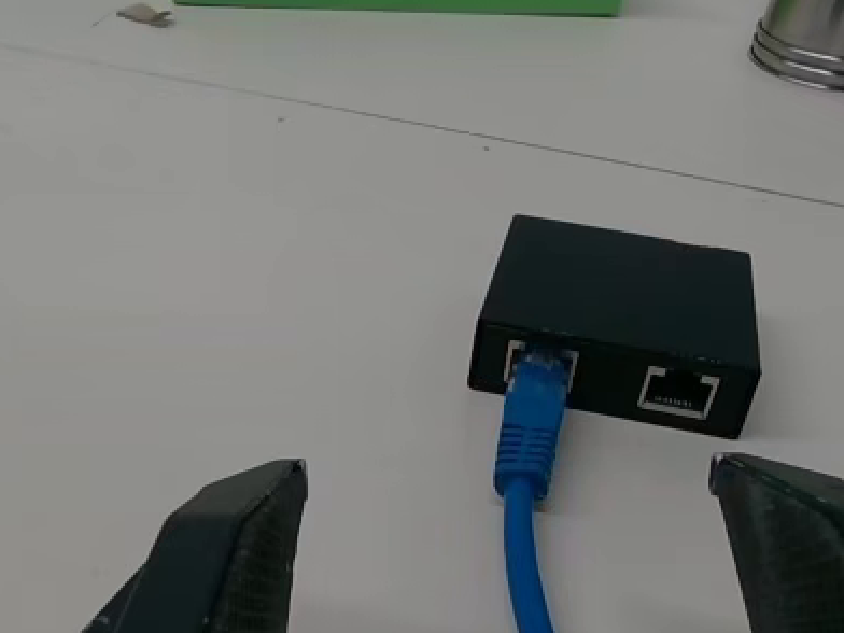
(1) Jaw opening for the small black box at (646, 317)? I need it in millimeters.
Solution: 55
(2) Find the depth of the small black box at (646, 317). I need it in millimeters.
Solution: 174
